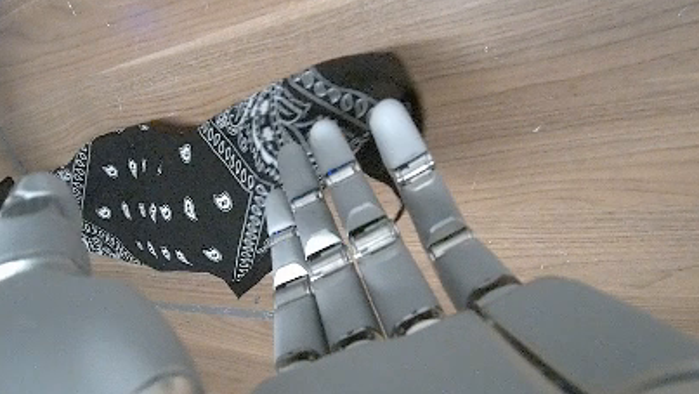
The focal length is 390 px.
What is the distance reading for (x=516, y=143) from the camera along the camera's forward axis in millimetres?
353

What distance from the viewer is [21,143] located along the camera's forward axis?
23.52 inches

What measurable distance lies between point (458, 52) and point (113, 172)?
358 millimetres

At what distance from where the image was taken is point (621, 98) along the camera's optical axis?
0.316m

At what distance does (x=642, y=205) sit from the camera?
0.343 metres

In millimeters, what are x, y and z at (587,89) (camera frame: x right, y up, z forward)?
(175, 71, 321)

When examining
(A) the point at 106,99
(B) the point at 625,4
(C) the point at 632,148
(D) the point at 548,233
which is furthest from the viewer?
(A) the point at 106,99

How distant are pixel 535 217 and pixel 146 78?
44.3 cm

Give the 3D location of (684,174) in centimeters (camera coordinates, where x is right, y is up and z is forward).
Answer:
(25.0, 1.3, 32.4)

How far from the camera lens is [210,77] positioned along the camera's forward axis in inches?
16.67

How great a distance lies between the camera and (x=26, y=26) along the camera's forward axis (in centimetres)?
48.2

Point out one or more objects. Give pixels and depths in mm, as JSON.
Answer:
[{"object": "cloth", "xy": [170, 202], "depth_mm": 359}]

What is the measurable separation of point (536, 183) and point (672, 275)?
5.29 inches

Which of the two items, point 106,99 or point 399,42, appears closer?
point 399,42

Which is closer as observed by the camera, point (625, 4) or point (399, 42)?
point (625, 4)

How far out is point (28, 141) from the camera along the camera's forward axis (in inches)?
23.20

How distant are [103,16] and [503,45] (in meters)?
0.419

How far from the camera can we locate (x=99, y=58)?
463mm
